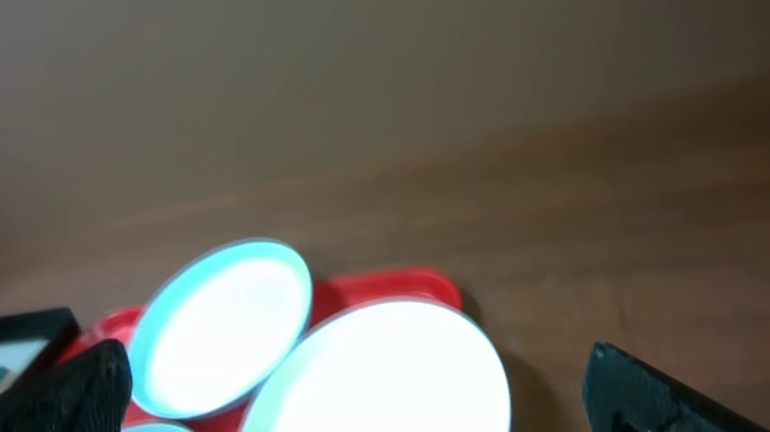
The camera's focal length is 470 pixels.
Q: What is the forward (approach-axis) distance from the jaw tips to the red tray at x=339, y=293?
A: About 283 millimeters along the axis.
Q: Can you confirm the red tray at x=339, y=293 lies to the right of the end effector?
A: No
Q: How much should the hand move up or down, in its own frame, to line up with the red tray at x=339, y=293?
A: Shift 194 millimeters down.
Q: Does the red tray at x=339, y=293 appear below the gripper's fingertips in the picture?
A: No.
